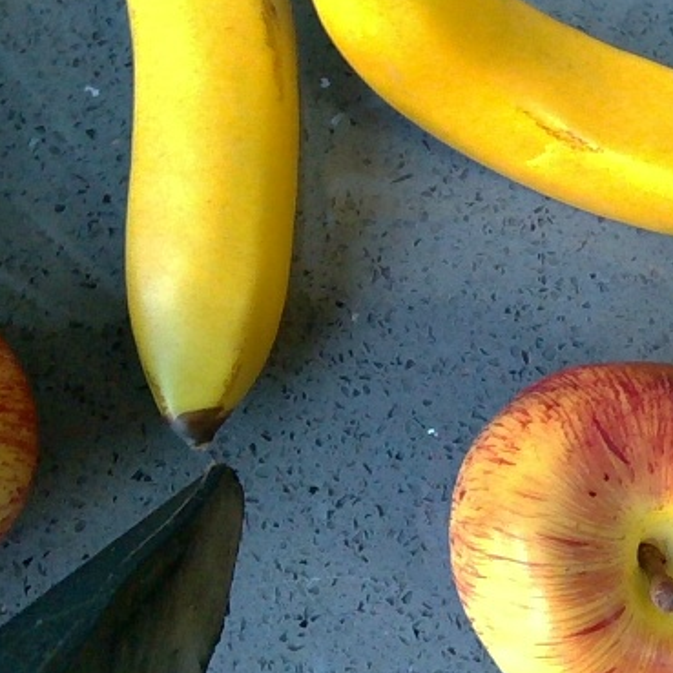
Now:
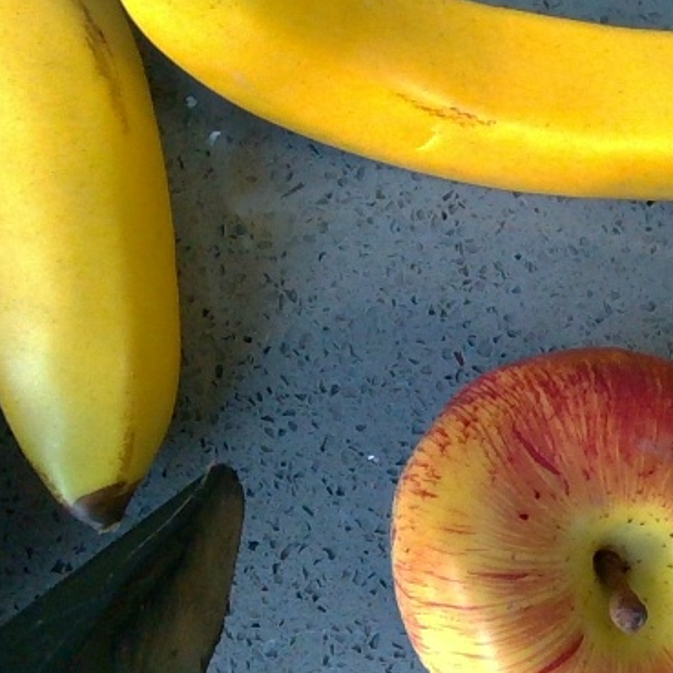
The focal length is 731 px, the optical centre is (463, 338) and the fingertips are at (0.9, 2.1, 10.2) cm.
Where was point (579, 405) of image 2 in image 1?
[653, 408]
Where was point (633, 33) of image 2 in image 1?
out of view
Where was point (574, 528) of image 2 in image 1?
[632, 513]
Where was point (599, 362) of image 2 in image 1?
out of view
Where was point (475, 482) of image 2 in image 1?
[553, 457]
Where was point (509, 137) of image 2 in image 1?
[612, 167]
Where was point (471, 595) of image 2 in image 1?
[534, 553]
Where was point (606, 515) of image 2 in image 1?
[661, 507]
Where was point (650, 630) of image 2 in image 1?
out of view
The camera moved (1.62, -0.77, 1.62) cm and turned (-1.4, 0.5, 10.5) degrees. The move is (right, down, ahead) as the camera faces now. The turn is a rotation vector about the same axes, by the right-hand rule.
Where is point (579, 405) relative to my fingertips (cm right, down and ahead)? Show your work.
In image 1: (653, 408)
Lens distortion: small
With the camera's turn undone = (653, 408) rotated by (1.4, -0.5, -10.5) degrees = (654, 355)
Shift in x = 654 - 579 = 75 px
Pixels from centre = 654 - 463 = 191 px
Depth = (focal length × move right - pixels from centre × move ahead) / shift = (731 × 1.62 - 191 × 1.62) / 75 = (1184.22 - 309.42) / 75 = 874.8 / 75 = 11.7 cm
Right of the camera = (x - centre x) × depth / focal length = (579 - 463) × 11.7 / 731 = 1.9 cm
Down from the camera = (y - centre y) × depth / focal length = (405 - 338) × 11.7 / 731 = 1.1 cm
Offset = (right, down, depth) - fingertips = (1.9, 1.1, 11.7) - (0.9, 2.1, 10.2) = (1.0, -1.0, 1.5) cm
Between the fingers? no
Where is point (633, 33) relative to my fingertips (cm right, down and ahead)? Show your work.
In image 1: out of view, so can't triangulate
Depth by eye ≈ 16.9 cm
Right of the camera = (x - centre x) × depth / focal length = (633 - 463) × 16.9 / 731 = 3.9 cm
Down from the camera = (y - centre y) × depth / focal length = (33 - 338) × 16.9 / 731 = -7.1 cm
Offset = (right, down, depth) - fingertips = (3.9, -7.1, 16.9) - (0.9, 2.1, 10.2) = (3.0, -9.2, 6.7) cm
Between the fingers? no
